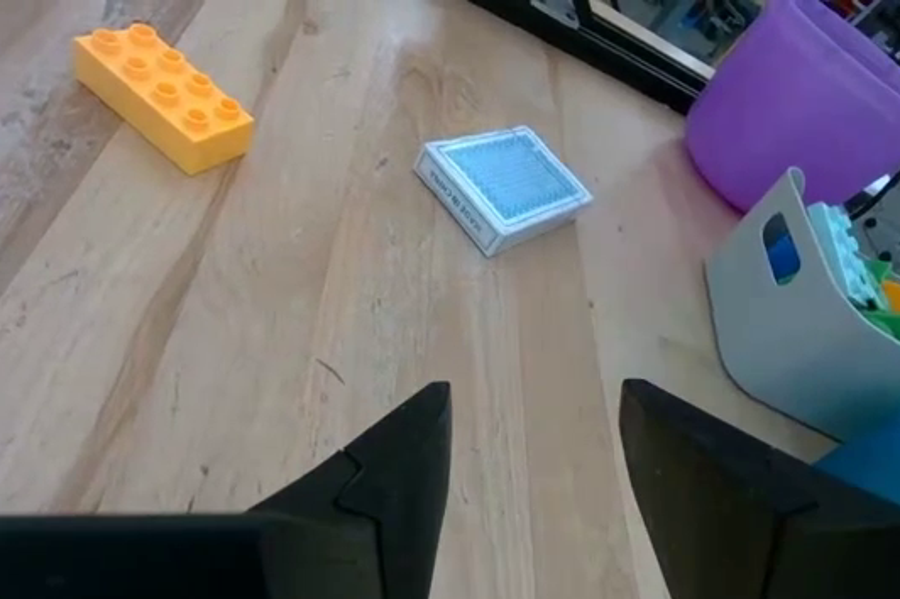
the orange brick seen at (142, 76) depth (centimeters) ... 21.6
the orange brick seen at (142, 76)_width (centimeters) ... 3.5
